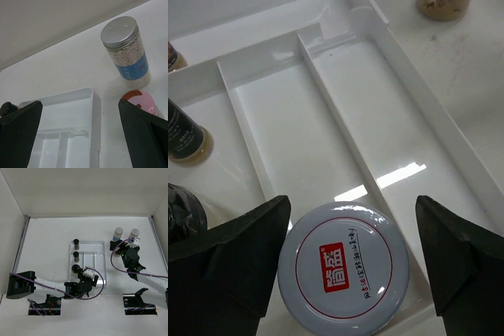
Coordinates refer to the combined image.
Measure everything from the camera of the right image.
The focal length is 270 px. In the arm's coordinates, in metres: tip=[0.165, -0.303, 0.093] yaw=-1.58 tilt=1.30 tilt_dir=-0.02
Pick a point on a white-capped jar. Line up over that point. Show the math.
White-capped jar: at (343, 268)
Where the gripper would land: (352, 233)
Gap right in the image ≈ -0.003 m
Gap up in the image ≈ -0.037 m
Image right, in the arm's axes = (cos(yaw), sin(yaw)) = (cos(-1.58), sin(-1.58)) = (-0.009, -1.000)
Image up, in the arm's axes = (-sin(yaw), cos(yaw)) = (1.000, -0.009)
Move = gap right × image right + gap up × image up = -0.003 × (-0.009, -1.000) + (-0.037) × (1.000, -0.009) = (-0.037, 0.003) m
New position = tip + move = (0.165, -0.303) + (-0.037, 0.003) = (0.128, -0.300) m
Length of the move = √((-0.037)² + 0.003²) = 0.037 m
Lined up before the move (within 0.02 m)? 0.037 ≥ 0.02, so no
